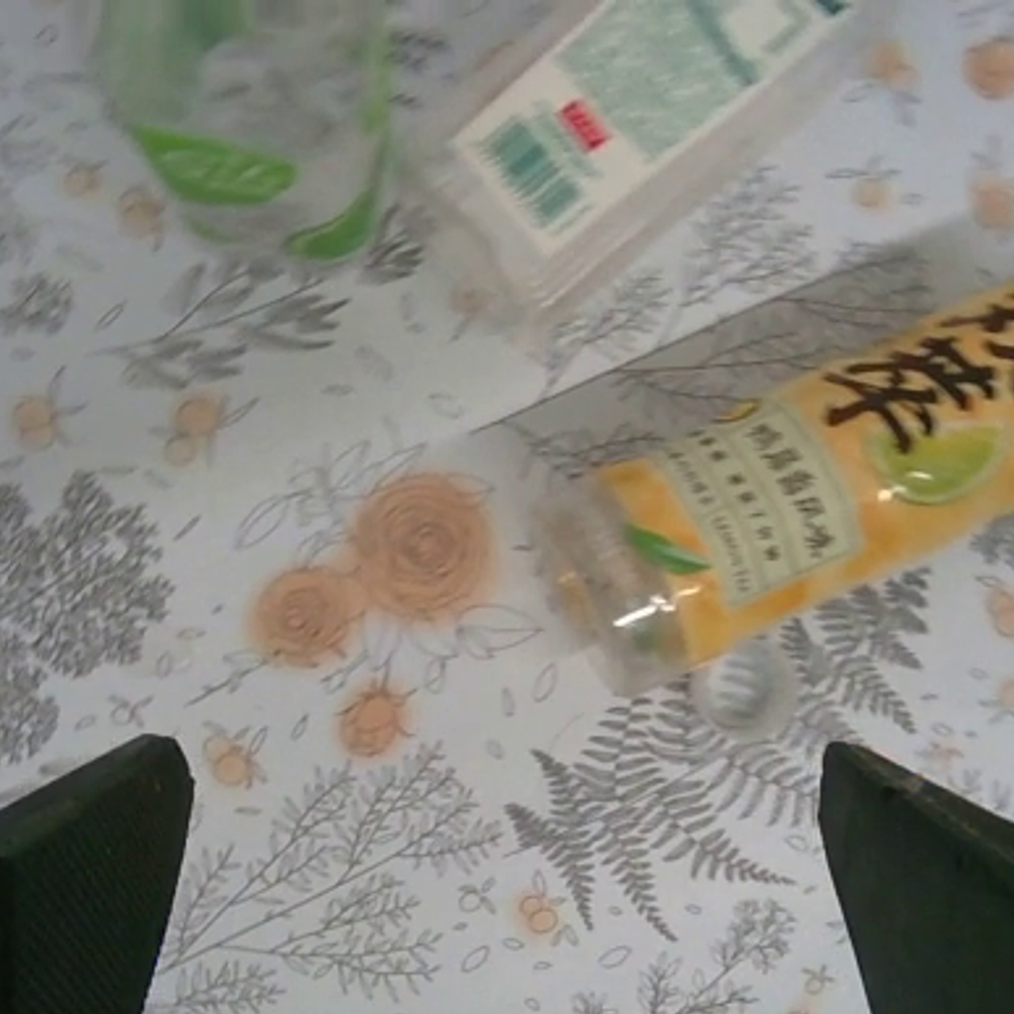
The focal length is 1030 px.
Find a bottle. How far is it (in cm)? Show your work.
Location: (834, 478)
Edges: (848, 356), (936, 549)
Apparent span = √((936 − 848)² + (549 − 356)²) = 212 px
True span ≈ 5.8 cm
Depth = focal length × true span ÷ apparent span = 1030 × 5.8 ÷ 212 = 28.2 cm
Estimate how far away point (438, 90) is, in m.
0.31
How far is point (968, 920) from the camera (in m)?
0.10
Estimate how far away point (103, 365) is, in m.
0.31
